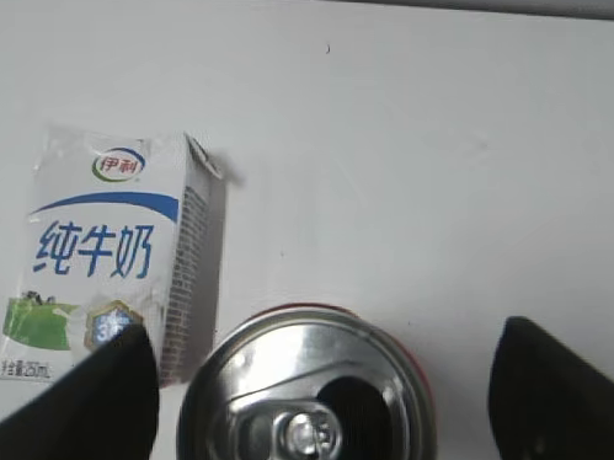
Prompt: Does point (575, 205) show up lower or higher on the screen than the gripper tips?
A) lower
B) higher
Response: B)

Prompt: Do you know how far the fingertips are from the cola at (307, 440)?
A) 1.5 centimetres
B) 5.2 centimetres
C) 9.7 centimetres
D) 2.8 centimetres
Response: A)

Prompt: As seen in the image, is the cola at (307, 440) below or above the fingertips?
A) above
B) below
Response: B)

